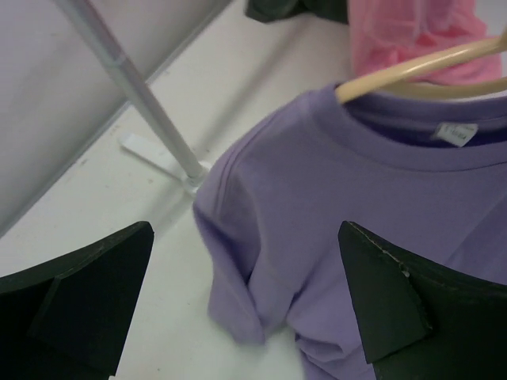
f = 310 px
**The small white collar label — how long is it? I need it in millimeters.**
26 millimeters.

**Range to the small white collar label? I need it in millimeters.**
202 millimeters.

